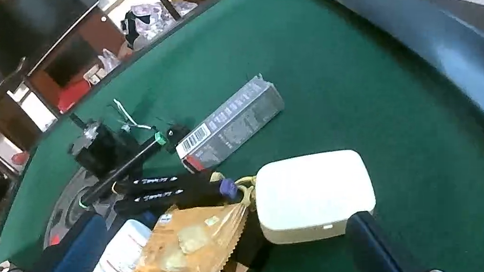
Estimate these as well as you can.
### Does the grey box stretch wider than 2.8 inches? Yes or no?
No

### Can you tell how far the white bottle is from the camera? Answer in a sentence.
The distance from the camera to the white bottle is 7.5 inches.

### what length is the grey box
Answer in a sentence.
In the real world, the longest dimension of the grey box is about 3.7 inches.

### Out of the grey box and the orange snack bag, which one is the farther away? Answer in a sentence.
For the grey box versus the orange snack bag, the deeper object is the grey box.

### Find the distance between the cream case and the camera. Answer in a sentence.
From the lens, the cream case is about 5.5 inches away.

